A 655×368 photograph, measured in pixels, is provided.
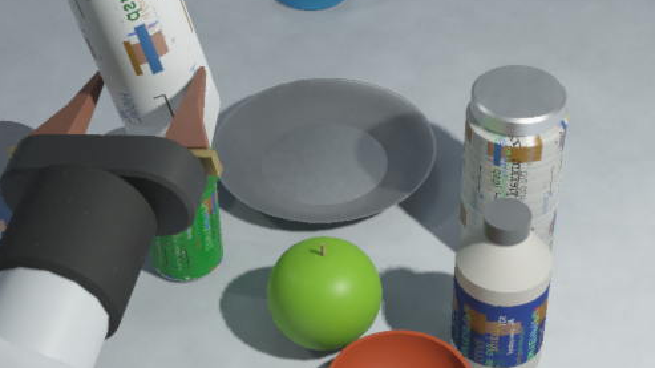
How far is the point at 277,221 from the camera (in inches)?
39.11

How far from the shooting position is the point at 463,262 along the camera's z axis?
0.828 metres

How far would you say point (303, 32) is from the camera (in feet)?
3.877

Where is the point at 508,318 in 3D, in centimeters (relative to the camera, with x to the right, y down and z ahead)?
(11.4, 8.5, 82.8)

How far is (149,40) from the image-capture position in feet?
2.357

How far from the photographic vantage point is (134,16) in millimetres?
705

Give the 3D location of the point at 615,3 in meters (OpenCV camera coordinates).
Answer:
(0.266, -0.167, 1.204)

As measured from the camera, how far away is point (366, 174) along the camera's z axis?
1025 mm

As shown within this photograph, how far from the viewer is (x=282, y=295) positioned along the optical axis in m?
0.859

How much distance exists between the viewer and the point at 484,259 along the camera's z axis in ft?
2.676

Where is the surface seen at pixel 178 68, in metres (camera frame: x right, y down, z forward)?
(-0.085, -0.066, 0.741)

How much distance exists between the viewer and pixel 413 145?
1.035 metres
